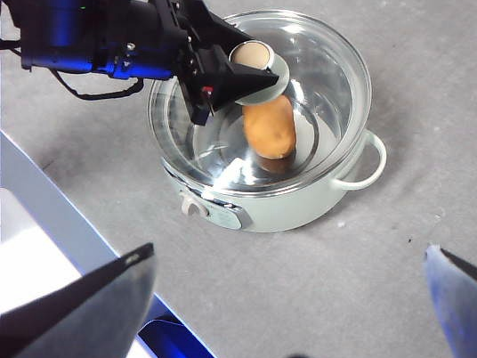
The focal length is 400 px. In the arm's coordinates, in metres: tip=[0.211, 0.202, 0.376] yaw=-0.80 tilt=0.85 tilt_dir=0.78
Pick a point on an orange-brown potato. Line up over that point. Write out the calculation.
Orange-brown potato: at (269, 127)
Going straight down, the gripper lands at: (290, 346)
Offset right in the image ≈ -0.027 m
Offset up in the image ≈ 0.222 m
Image right, in the arm's axes = (cos(yaw), sin(yaw)) = (cos(-0.80), sin(-0.80)) = (0.697, -0.717)
Image up, in the arm's axes = (-sin(yaw), cos(yaw)) = (0.717, 0.697)
Move = offset right × image right + offset up × image up = -0.027 × (0.697, -0.717) + 0.222 × (0.717, 0.697) = (0.140, 0.174) m
Goal = tip + move = (0.211, 0.202) + (0.140, 0.174) = (0.351, 0.376) m
Distance to move = √(0.140² + 0.174²) = 0.223 m
Lined up already (within 0.02 m)? 0.223 ≥ 0.02, so no
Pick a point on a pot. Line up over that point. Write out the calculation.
Pot: at (277, 208)
Going straight down, the gripper lands at: (290, 346)
Offset right in the image ≈ -0.015 m
Offset up in the image ≈ 0.125 m
Image right, in the arm's axes = (cos(yaw), sin(yaw)) = (cos(-0.80), sin(-0.80)) = (0.697, -0.717)
Image up, in the arm's axes = (-sin(yaw), cos(yaw)) = (0.717, 0.697)
Move = offset right × image right + offset up × image up = -0.015 × (0.697, -0.717) + 0.125 × (0.717, 0.697) = (0.079, 0.098) m
Goal = tip + move = (0.211, 0.202) + (0.079, 0.098) = (0.290, 0.300) m
Distance to move = √(0.079² + 0.098²) = 0.126 m
Lined up already (within 0.02 m)? 0.126 ≥ 0.02, so no
